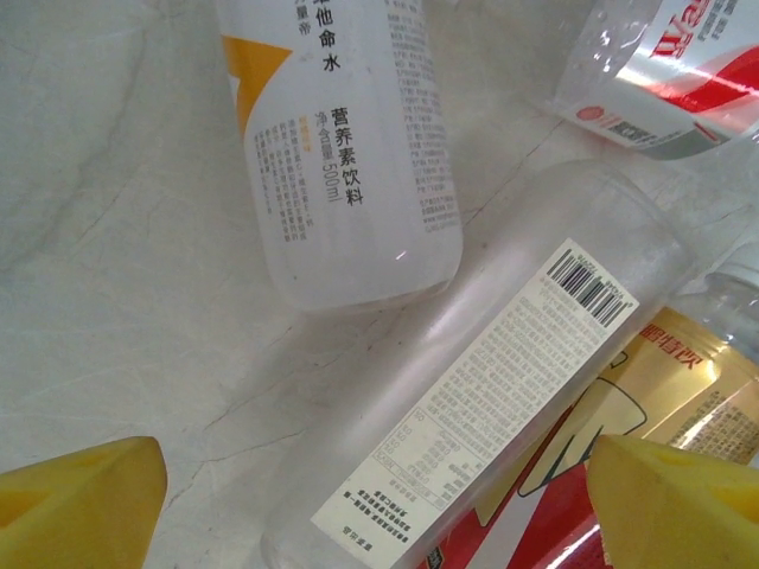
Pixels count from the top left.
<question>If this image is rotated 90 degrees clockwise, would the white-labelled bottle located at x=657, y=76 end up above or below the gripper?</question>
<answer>below</answer>
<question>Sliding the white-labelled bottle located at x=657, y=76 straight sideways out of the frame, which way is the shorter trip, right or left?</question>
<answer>right</answer>
